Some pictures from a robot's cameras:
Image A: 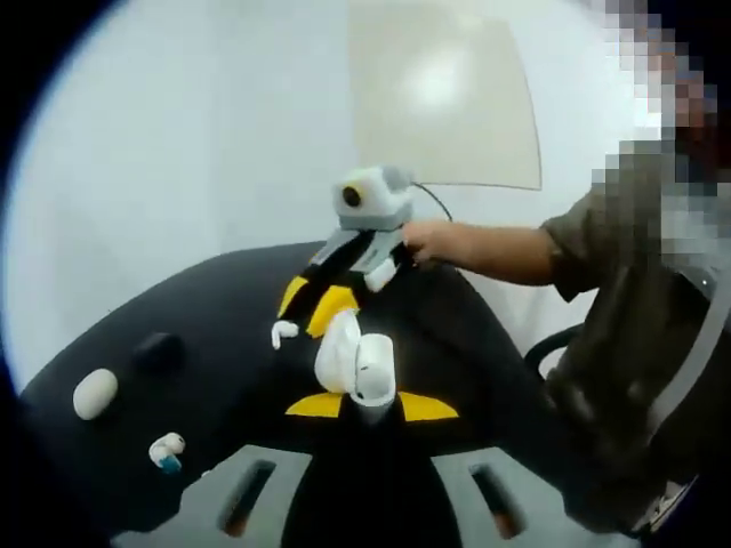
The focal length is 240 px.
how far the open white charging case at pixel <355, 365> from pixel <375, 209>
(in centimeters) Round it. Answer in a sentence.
The distance from the open white charging case at pixel <355, 365> to pixel <375, 209> is 17 cm.

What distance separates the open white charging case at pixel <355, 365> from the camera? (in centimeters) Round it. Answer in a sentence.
Measured from the camera, the open white charging case at pixel <355, 365> is 10 cm away.

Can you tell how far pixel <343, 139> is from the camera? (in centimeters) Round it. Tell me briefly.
In camera coordinates, pixel <343, 139> has a depth of 60 cm.

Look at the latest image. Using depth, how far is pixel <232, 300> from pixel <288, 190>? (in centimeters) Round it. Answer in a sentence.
A straight line from pixel <232, 300> to pixel <288, 190> would be 47 cm long.

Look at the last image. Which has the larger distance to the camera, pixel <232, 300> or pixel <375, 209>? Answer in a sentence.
Between pixel <232, 300> and pixel <375, 209>, the one lying at greater depth is pixel <232, 300>.

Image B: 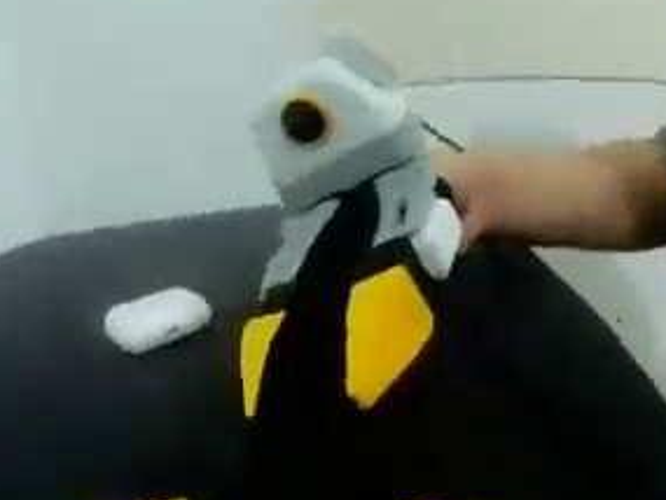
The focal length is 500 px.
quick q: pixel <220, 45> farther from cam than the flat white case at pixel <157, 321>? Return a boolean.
True

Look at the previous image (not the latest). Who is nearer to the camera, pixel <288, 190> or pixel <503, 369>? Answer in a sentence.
Measured from the camera, the closer of pixel <288, 190> and pixel <503, 369> is pixel <503, 369>.

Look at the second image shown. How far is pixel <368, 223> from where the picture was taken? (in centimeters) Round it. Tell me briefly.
Pixel <368, 223> sits 22 cm from the camera.

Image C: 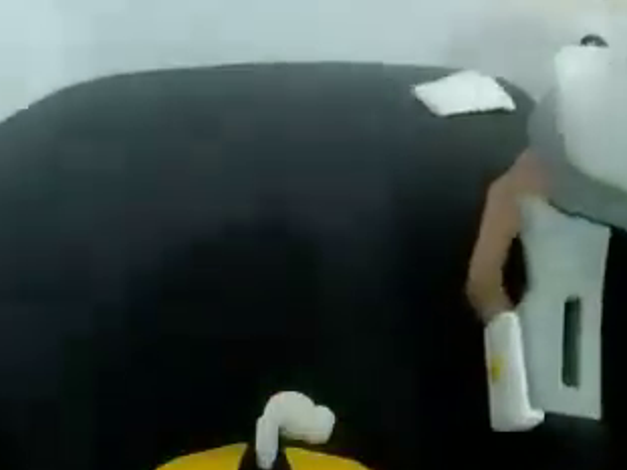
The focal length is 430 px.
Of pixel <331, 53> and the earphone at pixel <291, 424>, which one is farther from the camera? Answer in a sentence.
For the earphone at pixel <291, 424> versus pixel <331, 53>, the deeper object is pixel <331, 53>.

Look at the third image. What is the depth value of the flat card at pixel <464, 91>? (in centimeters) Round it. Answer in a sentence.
The depth at the flat card at pixel <464, 91> is 40 cm.

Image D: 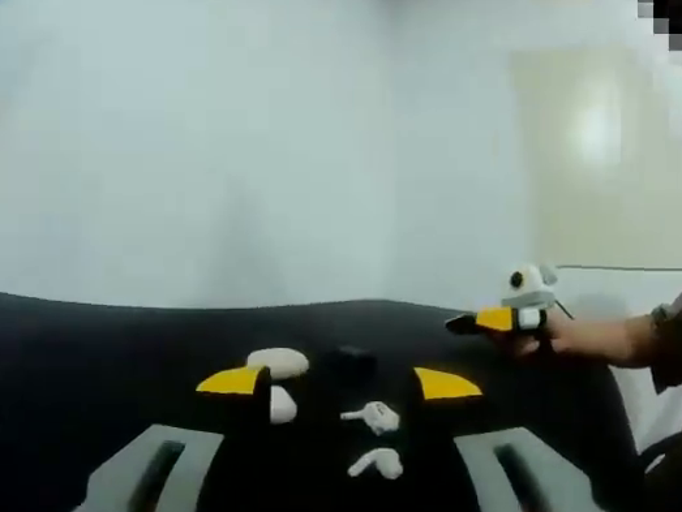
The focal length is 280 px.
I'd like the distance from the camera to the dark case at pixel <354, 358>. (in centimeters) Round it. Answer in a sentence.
The camera sees the dark case at pixel <354, 358> at a depth of 30 cm.

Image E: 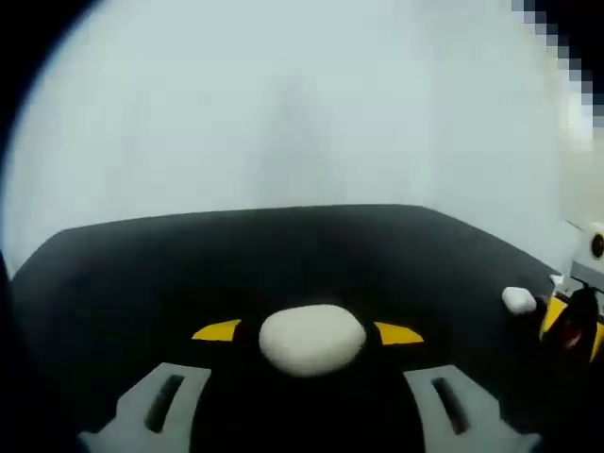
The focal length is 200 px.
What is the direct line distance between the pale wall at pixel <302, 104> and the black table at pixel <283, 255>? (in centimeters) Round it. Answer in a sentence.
A string stretched from the pale wall at pixel <302, 104> to the black table at pixel <283, 255> would measure 34 cm.

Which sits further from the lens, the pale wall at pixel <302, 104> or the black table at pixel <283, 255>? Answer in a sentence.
Between the black table at pixel <283, 255> and the pale wall at pixel <302, 104>, the more distant from the lens is the pale wall.

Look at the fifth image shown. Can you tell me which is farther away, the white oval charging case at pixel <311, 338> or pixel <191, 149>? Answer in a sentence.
Comparing pixel <191, 149> and the white oval charging case at pixel <311, 338>, the more distant object is pixel <191, 149>.

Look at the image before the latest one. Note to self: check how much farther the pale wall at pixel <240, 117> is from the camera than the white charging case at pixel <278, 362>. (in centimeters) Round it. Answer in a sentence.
Along the optical axis, the pale wall at pixel <240, 117> lies beyond the white charging case at pixel <278, 362> by 34 cm.

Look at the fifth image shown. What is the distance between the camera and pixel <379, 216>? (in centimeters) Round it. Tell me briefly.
The photo places pixel <379, 216> at a depth of 43 cm.

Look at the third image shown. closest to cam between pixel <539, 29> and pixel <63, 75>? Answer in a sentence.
Pixel <539, 29> and pixel <63, 75> differ in depth, and the closer of them is pixel <539, 29>.

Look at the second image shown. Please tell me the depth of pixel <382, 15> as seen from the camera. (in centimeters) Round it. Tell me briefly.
The z-distance from the camera to pixel <382, 15> is 61 cm.

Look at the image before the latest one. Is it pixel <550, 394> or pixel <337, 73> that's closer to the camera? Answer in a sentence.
Between pixel <337, 73> and pixel <550, 394>, the nearer to the camera turns out to be pixel <550, 394>.

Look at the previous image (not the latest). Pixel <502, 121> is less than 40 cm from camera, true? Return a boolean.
False

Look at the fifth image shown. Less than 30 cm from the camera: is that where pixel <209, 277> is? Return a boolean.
True

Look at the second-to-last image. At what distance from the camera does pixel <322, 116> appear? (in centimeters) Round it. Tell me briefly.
Pixel <322, 116> is at a depth of 76 cm.

